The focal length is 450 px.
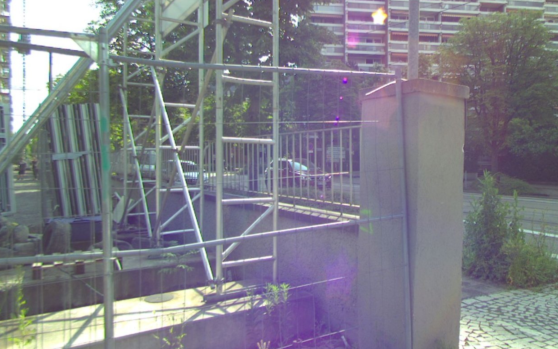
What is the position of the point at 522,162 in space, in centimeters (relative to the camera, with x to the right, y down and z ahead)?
(1593, -71, 2763)

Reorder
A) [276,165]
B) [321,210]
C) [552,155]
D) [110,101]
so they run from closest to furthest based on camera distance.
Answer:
1. [321,210]
2. [276,165]
3. [110,101]
4. [552,155]

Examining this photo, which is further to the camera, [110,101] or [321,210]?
[110,101]

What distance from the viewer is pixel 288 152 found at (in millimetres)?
4356

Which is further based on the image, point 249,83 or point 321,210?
point 249,83

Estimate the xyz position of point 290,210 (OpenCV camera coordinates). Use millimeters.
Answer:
(112, 318, 4159)

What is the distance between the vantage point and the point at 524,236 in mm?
9214

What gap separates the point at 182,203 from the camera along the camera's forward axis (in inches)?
258

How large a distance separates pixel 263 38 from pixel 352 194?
5.23 ft

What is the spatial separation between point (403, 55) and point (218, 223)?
325cm

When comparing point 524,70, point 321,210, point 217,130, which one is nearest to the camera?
point 321,210

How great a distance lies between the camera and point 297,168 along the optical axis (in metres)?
4.19

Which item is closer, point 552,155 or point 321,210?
point 321,210

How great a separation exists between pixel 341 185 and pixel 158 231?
456 cm

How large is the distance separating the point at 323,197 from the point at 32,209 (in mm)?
7361

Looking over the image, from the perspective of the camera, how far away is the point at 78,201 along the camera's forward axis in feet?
29.2

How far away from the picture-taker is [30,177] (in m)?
8.79

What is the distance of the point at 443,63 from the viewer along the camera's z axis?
86.2 ft

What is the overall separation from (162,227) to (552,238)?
25.6 ft

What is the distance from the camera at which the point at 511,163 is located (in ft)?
92.6

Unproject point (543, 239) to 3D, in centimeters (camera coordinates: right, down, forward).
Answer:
(554, 131, 885)

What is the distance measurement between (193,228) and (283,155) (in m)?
2.48

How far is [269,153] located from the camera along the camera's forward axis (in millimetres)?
4687
